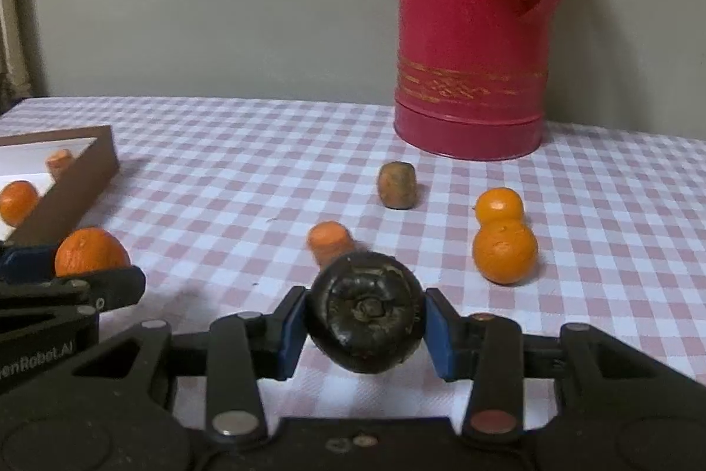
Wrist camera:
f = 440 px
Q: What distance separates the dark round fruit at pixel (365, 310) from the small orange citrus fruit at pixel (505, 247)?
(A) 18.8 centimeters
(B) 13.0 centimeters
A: B
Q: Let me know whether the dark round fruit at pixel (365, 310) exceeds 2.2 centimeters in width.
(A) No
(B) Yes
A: B
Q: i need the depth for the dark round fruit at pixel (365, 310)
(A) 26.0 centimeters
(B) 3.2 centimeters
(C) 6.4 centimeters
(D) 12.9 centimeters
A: D
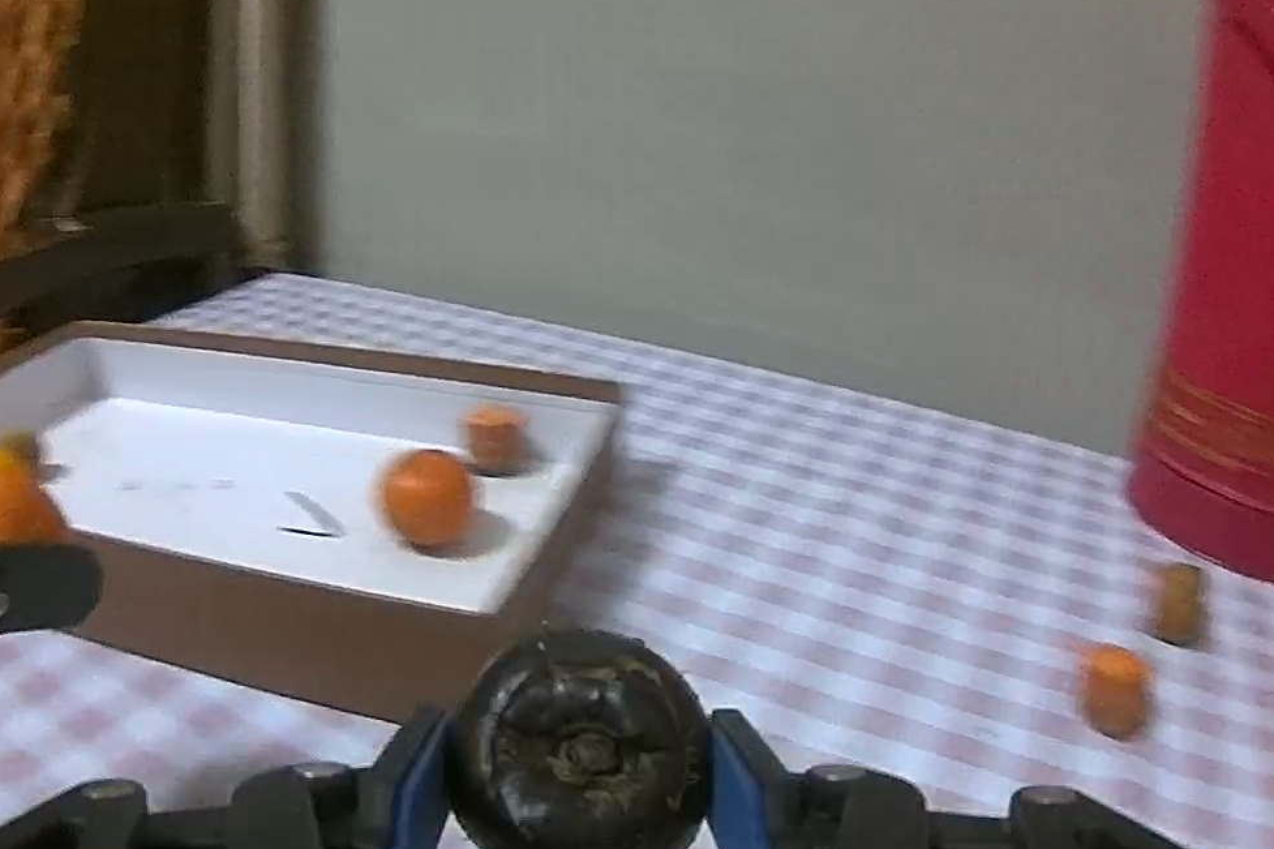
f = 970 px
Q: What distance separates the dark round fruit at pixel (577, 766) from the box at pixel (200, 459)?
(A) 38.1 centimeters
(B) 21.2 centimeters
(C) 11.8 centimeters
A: A
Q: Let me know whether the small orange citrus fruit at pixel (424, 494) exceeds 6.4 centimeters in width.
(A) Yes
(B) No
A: B
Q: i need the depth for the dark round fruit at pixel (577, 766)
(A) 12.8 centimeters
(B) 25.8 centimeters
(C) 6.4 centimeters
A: A
